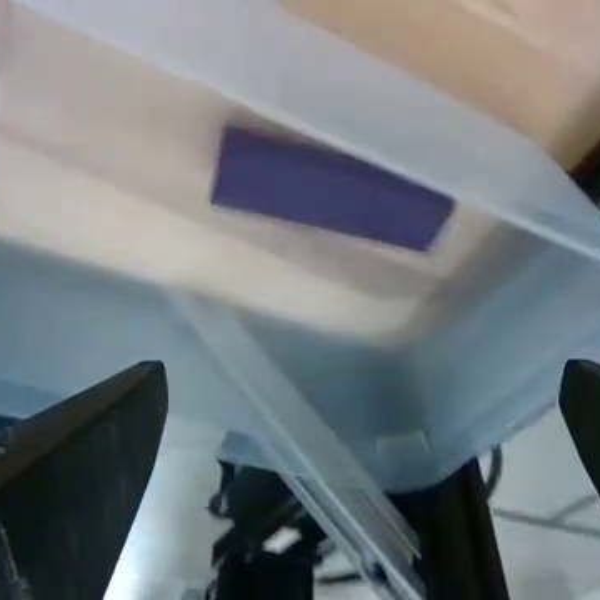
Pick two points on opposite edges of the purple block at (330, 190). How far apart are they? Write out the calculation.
True size ≈ 7.7 cm
Endpoints: (218, 165), (448, 217)
Apparent size = √((448 − 218)² + (217 − 165)²) = 236 px
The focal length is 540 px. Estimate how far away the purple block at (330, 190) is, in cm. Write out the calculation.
Depth = focal length × true size ÷ apparent size = 540 × 7.7 ÷ 236 = 17.6 cm
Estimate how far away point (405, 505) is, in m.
0.209
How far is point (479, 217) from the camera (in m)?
0.191
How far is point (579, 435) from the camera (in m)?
0.101
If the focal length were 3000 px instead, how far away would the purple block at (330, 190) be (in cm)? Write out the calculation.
Depth = focal length × true size ÷ apparent size = 3000 × 7.7 ÷ 236 = 97.9 cm
